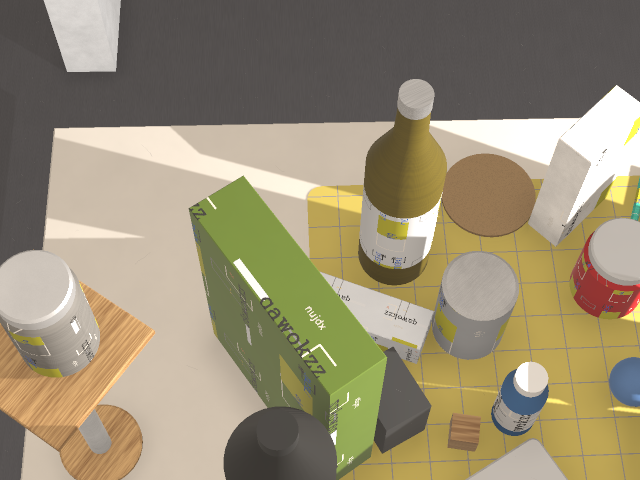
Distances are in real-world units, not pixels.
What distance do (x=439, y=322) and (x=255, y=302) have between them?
28.2cm

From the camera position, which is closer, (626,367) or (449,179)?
(626,367)

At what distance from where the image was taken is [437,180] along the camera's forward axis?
1029mm

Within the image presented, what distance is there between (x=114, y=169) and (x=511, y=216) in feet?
1.454

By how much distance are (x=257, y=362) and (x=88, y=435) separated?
0.566 feet

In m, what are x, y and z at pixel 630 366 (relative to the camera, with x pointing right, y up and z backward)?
(0.305, -0.124, -1.105)

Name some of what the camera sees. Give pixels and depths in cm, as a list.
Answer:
- can [474, 304]: 106.4 cm
- bottle [402, 191]: 102.2 cm

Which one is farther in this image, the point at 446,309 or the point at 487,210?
the point at 487,210

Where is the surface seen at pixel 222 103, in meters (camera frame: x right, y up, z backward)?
(-0.209, 0.292, -2.405)

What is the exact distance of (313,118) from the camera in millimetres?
2389

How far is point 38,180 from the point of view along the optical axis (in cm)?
231.5

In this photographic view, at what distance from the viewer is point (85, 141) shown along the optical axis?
1274 millimetres

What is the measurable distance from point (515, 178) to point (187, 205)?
36.5cm

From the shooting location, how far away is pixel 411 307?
1.138 metres

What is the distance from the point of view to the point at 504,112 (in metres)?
2.399

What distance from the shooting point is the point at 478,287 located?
1072 mm

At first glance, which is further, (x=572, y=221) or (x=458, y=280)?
(x=572, y=221)

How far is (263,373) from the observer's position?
104.4 cm
